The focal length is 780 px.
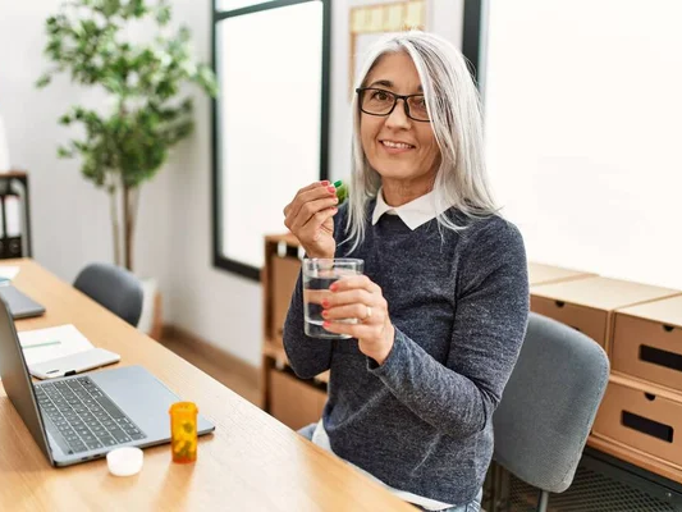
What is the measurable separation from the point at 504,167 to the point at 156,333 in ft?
7.47

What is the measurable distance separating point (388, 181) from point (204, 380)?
0.54 meters

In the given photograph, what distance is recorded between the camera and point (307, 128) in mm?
3389

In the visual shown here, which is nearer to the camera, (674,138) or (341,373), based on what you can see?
(341,373)

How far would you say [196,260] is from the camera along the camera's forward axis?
4311 millimetres

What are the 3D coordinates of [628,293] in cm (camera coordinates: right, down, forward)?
(73, 10, 200)

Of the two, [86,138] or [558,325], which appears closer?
[558,325]

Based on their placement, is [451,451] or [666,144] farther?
[666,144]

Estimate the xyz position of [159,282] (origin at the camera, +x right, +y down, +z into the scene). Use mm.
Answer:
(-1047, 151, 4483)

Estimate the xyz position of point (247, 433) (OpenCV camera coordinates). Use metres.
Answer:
(-0.16, 0.30, 1.30)

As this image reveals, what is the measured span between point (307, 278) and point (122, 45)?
2761 millimetres

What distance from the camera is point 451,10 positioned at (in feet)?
8.45

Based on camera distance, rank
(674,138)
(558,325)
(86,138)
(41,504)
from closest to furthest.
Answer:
(41,504), (558,325), (674,138), (86,138)

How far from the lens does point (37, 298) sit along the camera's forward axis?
217 cm

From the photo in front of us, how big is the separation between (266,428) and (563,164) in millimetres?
1462

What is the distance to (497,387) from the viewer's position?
1321mm

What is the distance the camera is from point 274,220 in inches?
144

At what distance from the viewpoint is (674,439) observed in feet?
5.58

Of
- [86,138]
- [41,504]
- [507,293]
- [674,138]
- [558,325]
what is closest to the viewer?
[41,504]

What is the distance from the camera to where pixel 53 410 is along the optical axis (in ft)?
4.40

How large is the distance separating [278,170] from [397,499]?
2645mm

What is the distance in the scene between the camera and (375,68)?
148cm

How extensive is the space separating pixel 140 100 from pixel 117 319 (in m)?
2.30
